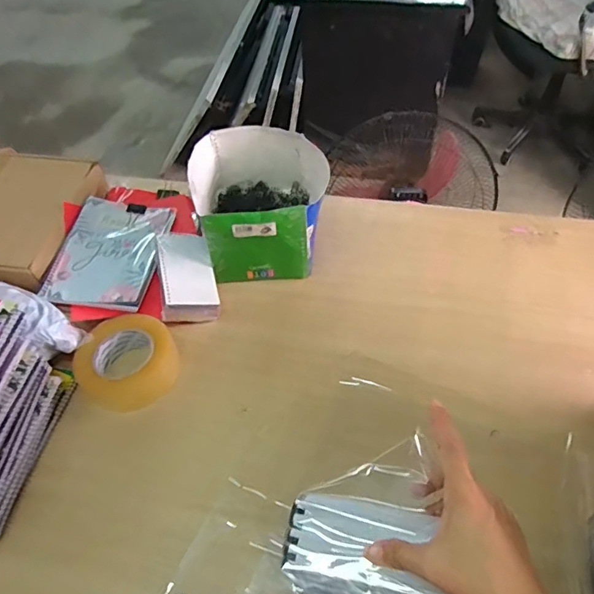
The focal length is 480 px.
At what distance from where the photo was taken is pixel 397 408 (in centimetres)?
64.2

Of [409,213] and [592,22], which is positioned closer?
[409,213]

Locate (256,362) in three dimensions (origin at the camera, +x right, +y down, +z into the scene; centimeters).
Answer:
(-5.9, 9.8, 71.0)

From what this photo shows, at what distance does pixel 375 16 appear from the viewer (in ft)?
6.721

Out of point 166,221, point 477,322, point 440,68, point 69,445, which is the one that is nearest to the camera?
point 69,445

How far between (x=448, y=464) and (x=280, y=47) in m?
2.620

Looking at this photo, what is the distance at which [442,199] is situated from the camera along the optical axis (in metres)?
1.157

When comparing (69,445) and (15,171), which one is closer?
(69,445)

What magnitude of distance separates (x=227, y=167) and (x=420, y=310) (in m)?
0.447

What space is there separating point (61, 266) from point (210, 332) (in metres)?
0.277

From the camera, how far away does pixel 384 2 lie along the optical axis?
79.78 inches

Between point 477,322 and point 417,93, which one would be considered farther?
point 417,93

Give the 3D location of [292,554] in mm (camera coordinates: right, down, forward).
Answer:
(-4, 202, 365)

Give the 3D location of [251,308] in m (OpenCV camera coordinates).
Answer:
(-0.072, 0.020, 0.769)

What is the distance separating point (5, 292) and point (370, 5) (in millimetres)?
1938

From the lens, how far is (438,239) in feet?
2.769

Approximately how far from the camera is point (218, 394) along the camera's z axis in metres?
0.675

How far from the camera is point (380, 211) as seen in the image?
2.899 ft

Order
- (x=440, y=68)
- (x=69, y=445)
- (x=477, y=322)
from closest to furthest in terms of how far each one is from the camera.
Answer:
(x=69, y=445) → (x=477, y=322) → (x=440, y=68)

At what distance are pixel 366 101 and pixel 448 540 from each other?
87.56 inches

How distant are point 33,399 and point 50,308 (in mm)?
139

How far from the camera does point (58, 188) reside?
88.9cm

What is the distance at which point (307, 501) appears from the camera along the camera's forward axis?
0.383m
